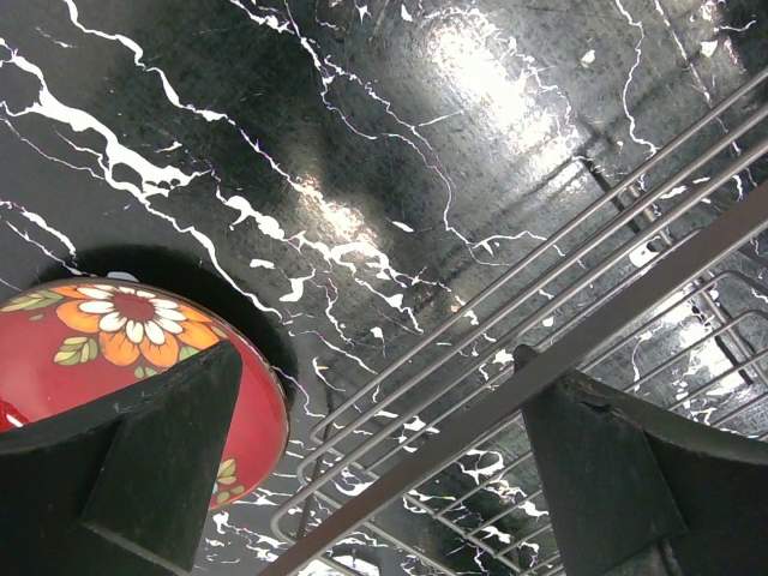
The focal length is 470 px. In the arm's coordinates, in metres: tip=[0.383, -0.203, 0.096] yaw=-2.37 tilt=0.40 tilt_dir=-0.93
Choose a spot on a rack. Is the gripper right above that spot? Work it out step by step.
Rack: pixel (588, 275)
Where the gripper would land: (372, 254)
Offset right in the image ≈ 0.095 m
Offset up in the image ≈ -0.001 m
Image right, in the arm's axes = (cos(yaw), sin(yaw)) = (cos(-2.37), sin(-2.37)) = (-0.717, -0.697)
Image up, in the arm's axes = (-sin(yaw), cos(yaw)) = (0.697, -0.717)
Move = offset right × image right + offset up × image up = 0.095 × (-0.717, -0.697) + (-0.001) × (0.697, -0.717) = (-0.069, -0.065) m
Target = tip + move = (0.383, -0.203) + (-0.069, -0.065) = (0.314, -0.268) m
Length of the move = √((-0.069)² + (-0.065)²) = 0.095 m
Lined up (within 0.02 m)? 0.095 ≥ 0.02, so no
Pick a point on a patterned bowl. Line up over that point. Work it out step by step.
Patterned bowl: pixel (81, 339)
Where the gripper would land: (372, 254)
Offset right in the image ≈ -0.144 m
Offset up in the image ≈ -0.042 m
Image right, in the arm's axes = (cos(yaw), sin(yaw)) = (cos(-2.37), sin(-2.37)) = (-0.717, -0.697)
Image up, in the arm's axes = (-sin(yaw), cos(yaw)) = (0.697, -0.717)
Move = offset right × image right + offset up × image up = -0.144 × (-0.717, -0.697) + (-0.042) × (0.697, -0.717) = (0.074, 0.130) m
Target = tip + move = (0.383, -0.203) + (0.074, 0.130) = (0.457, -0.073) m
Length of the move = √(0.074² + 0.130²) = 0.150 m
Lined up before the move (within 0.02 m)? 0.150 ≥ 0.02, so no
